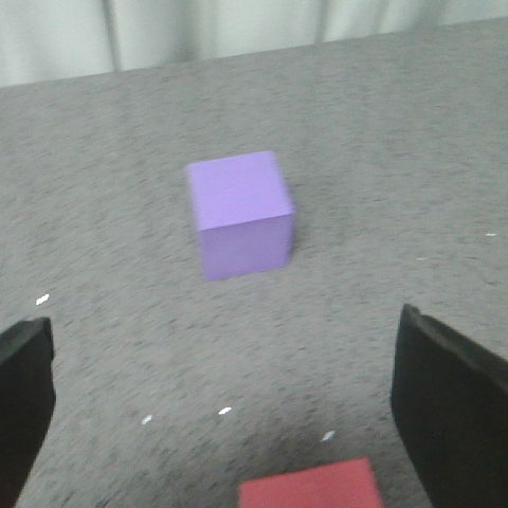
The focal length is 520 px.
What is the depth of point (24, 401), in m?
0.089
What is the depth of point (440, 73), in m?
0.514
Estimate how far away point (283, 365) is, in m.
0.331
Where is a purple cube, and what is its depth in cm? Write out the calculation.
Position in the image: (242, 205)
Endpoints: (234, 156), (253, 270)
Apparent size = sqrt((253 - 234)**2 + (270 - 156)**2) = 116 px
True size ~ 8.2 cm
Distance = focal length * true size / apparent size = 520 * 8.2 / 116 = 36.8 cm
